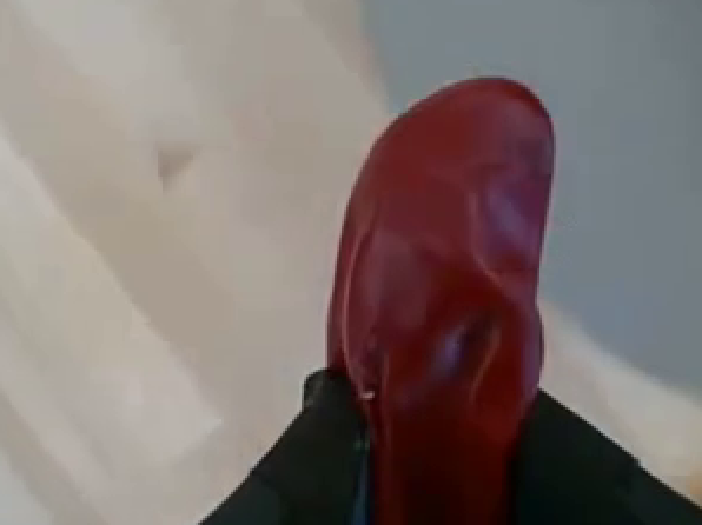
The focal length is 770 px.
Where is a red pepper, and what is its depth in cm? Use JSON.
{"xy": [436, 340], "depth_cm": 8.3}
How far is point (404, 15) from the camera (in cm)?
28.2
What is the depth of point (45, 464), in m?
0.379
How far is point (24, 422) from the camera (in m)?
0.377
